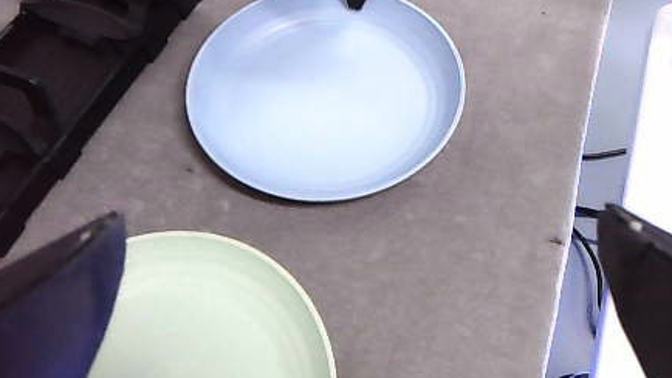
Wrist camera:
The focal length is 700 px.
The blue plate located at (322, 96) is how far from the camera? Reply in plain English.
The depth of the blue plate located at (322, 96) is 524 millimeters.
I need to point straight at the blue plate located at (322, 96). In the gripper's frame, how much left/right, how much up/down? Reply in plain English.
The alignment correction needed for the blue plate located at (322, 96) in gripper coordinates is 31 millimeters to the left and 117 millimeters down.
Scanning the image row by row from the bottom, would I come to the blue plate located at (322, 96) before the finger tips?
No.
